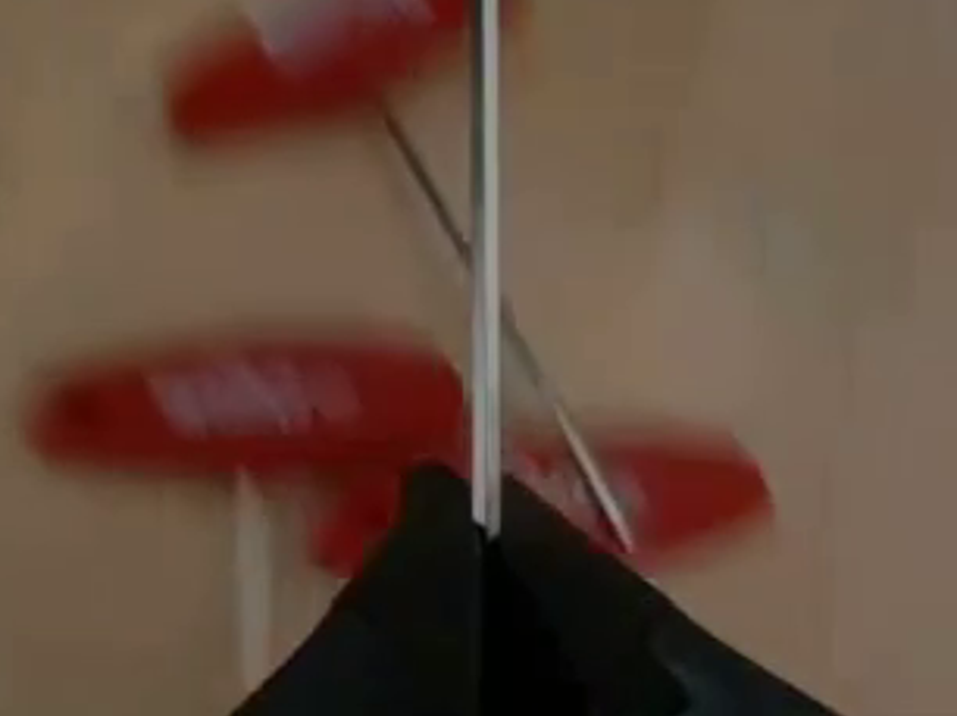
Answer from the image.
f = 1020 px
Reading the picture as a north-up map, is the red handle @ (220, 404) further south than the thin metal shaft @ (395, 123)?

Yes.

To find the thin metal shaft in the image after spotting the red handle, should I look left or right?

Right.

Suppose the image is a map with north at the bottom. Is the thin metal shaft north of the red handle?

No.

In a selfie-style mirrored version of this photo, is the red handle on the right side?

Yes.

